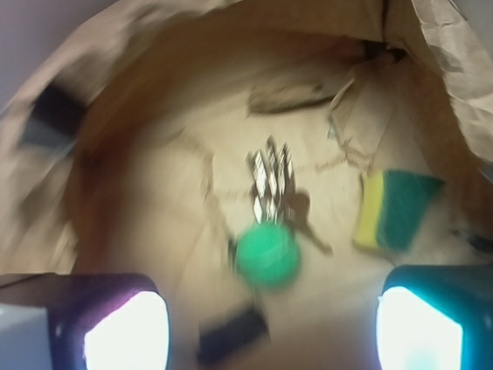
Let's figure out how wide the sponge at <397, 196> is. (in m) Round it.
0.04
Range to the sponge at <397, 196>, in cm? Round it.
18
